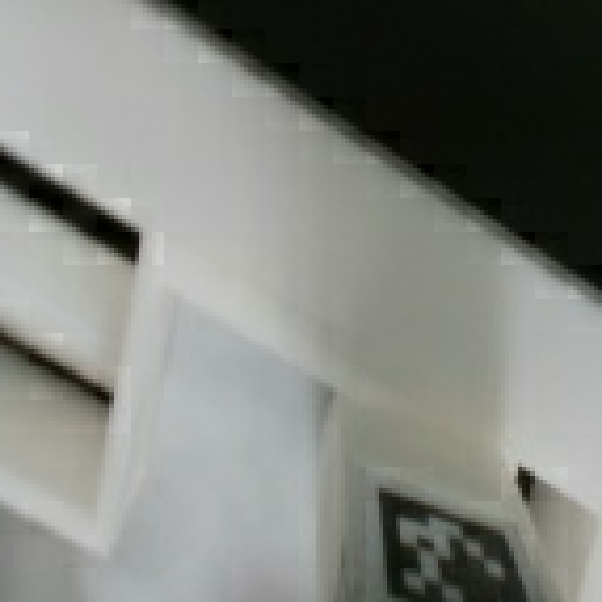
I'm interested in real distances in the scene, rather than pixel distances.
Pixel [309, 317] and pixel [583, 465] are 5.2 cm apart.
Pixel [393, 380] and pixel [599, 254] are 5.7 cm apart.
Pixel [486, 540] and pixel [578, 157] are 6.8 cm apart.
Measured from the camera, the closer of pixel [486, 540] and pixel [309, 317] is pixel [486, 540].
